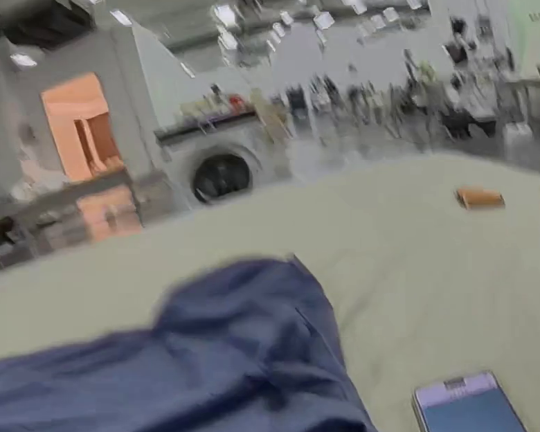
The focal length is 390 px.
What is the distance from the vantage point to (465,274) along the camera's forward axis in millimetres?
446

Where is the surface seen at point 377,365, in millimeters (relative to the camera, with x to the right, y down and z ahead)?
(99, 134, 332)

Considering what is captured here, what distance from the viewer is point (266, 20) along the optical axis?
806.1cm

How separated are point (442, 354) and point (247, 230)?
55.4 cm

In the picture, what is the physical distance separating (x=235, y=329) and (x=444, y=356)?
0.724 feet

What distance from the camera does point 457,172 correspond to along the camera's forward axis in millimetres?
925

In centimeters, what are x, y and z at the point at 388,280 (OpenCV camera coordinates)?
(15.0, 7.9, 48.0)

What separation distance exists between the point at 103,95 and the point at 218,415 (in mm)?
7375

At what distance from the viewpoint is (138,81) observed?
6.638 metres

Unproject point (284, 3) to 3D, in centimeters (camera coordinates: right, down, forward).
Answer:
(29.6, -474.2, 803.1)

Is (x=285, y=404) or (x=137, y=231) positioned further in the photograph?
(x=137, y=231)

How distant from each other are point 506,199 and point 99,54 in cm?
735.0

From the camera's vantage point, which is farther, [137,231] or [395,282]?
[137,231]

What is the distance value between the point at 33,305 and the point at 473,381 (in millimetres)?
820

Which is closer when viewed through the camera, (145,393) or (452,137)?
(145,393)

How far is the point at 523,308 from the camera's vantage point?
351 mm

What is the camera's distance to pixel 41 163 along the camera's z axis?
6.544 meters

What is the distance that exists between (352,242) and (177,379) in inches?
14.39

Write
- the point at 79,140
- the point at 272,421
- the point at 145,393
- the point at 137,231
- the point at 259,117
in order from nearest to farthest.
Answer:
1. the point at 272,421
2. the point at 145,393
3. the point at 137,231
4. the point at 259,117
5. the point at 79,140

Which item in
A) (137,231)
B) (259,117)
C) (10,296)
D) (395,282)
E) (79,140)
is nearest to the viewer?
(395,282)

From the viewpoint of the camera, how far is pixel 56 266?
0.992 m

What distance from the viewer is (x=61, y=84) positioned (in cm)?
647.0

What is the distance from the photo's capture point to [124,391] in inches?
14.66
